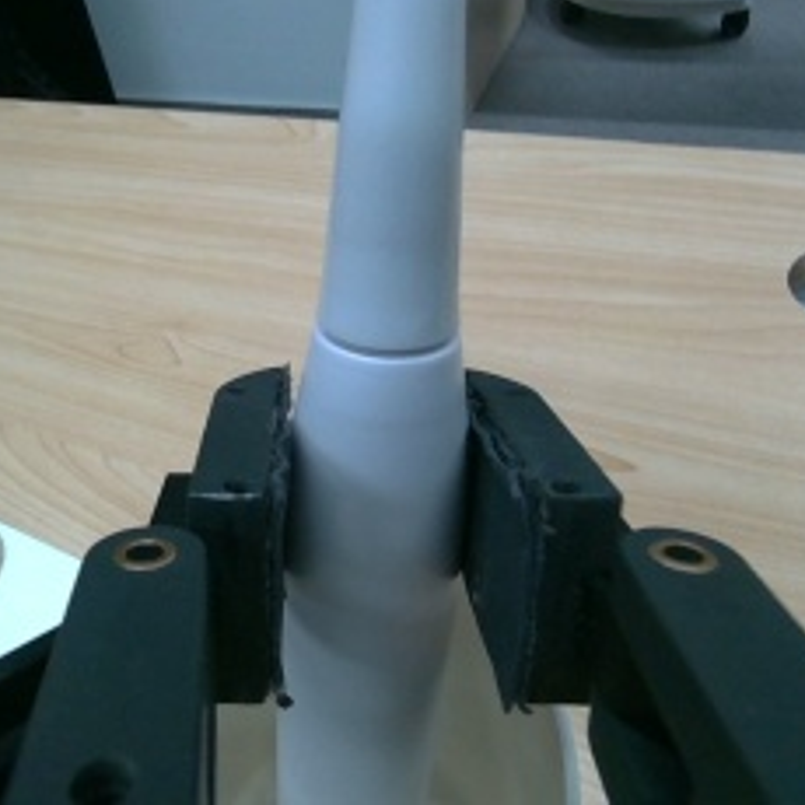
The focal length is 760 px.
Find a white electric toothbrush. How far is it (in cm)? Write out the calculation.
Location: (383, 411)
Edge pixels: (304, 381), (465, 390)
Span in the image = √((465 − 304)² + (390 − 381)²) = 161 px
Physical span ≈ 1.8 cm
Depth = focal length × physical span ÷ span in the image = 760 × 1.8 ÷ 161 = 8.5 cm
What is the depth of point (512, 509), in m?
0.078
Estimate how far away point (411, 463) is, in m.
0.086
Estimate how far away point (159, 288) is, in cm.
33.9
